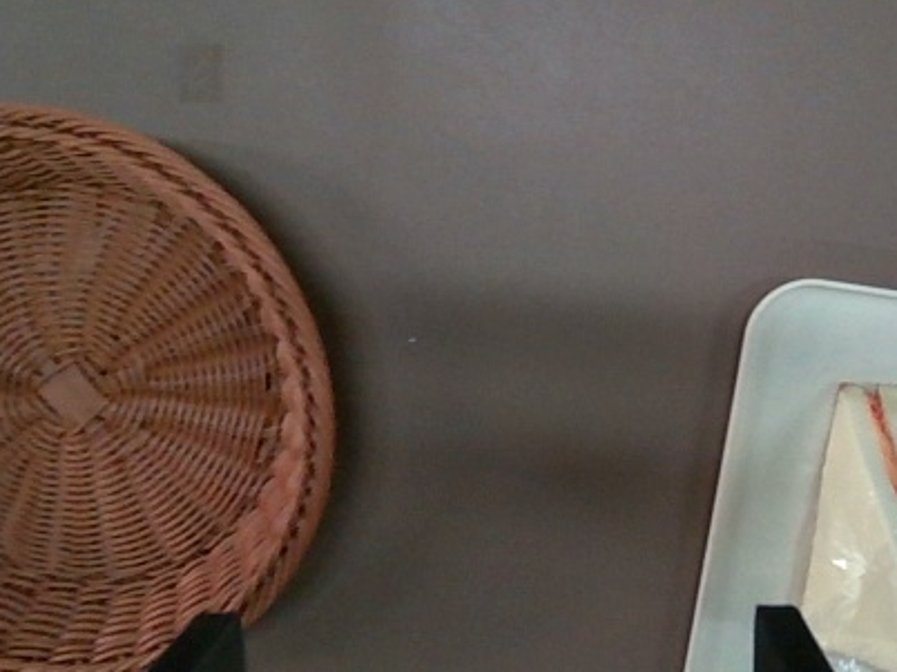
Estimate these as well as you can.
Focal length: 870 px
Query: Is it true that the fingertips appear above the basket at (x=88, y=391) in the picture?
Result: No
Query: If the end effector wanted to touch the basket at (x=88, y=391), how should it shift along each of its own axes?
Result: 23.5 cm left; 4.3 cm down; 29.0 cm forward
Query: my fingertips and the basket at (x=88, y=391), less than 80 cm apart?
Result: Yes
